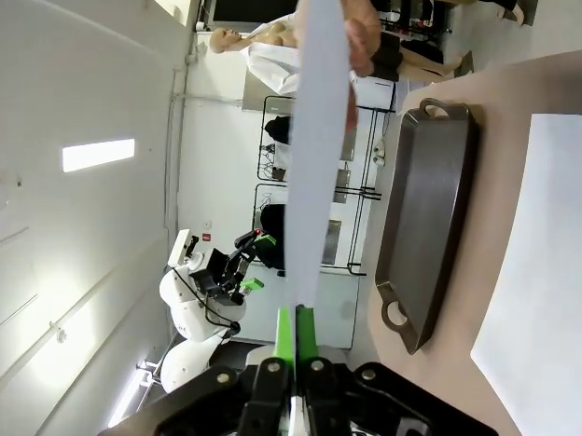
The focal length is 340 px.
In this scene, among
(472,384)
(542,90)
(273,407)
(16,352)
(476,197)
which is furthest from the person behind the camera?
(16,352)

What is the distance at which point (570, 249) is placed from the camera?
0.740ft

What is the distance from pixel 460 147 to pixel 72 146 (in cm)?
258.9

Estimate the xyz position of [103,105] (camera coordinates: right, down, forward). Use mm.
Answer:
(-1615, -978, 2485)

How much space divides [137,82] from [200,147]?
1.456 meters

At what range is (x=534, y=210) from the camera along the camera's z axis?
0.933 ft

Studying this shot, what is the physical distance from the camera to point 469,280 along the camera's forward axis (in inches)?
15.80

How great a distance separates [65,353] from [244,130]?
3281 millimetres

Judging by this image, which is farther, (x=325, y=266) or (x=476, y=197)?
(x=325, y=266)

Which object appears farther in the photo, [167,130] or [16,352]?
[167,130]

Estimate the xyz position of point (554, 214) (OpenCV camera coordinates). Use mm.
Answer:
(252, -5, 253)

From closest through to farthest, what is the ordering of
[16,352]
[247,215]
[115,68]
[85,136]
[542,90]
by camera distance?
[542,90] → [16,352] → [85,136] → [115,68] → [247,215]

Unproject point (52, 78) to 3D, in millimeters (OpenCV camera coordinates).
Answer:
(-1615, -960, 1741)

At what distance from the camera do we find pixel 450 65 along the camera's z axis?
1.876 meters

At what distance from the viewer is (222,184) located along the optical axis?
447.3cm

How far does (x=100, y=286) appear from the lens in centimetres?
275.1

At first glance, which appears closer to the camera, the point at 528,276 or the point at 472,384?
the point at 528,276

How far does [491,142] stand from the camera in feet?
1.231

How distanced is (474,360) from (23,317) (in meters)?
2.435

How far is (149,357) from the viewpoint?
13.288ft

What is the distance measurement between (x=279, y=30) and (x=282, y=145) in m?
2.299

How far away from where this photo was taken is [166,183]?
4259mm

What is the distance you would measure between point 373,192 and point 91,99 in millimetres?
3370
